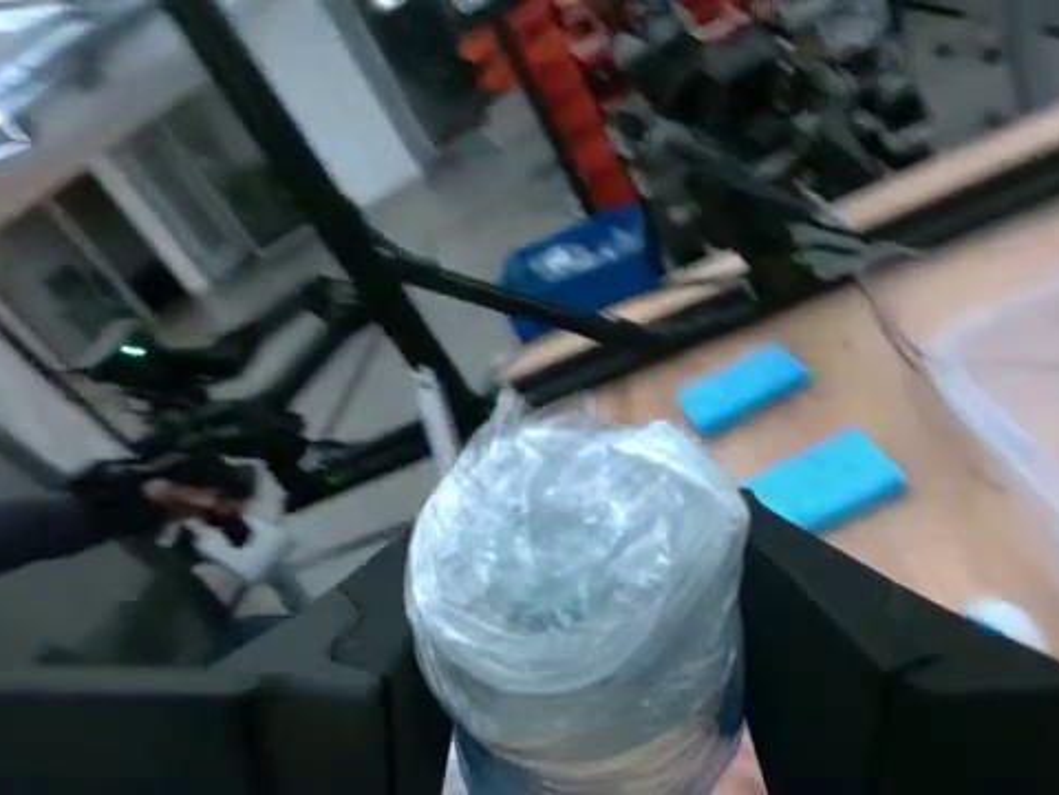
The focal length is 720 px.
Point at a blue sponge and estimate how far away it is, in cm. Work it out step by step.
Pixel: (764, 376)
Endpoints: (689, 416), (796, 360)
Span in pixels = sqrt((796 - 689)^2 + (416 - 360)^2) = 121 px
Actual span: about 10.4 cm
Distance = focal length * actual span / span in pixels = 720 * 10.4 / 121 = 61.9 cm
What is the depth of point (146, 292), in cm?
481.6
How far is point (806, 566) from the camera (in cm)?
7.9
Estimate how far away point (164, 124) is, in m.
4.67
